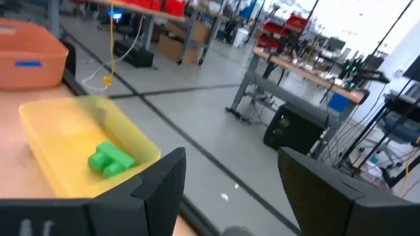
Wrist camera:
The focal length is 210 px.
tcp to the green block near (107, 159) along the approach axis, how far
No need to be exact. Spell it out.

One hundred eighty millimetres

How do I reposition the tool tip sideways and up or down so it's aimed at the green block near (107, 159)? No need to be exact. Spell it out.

Left: one hundred sixty-six millimetres, down: one hundred thirteen millimetres

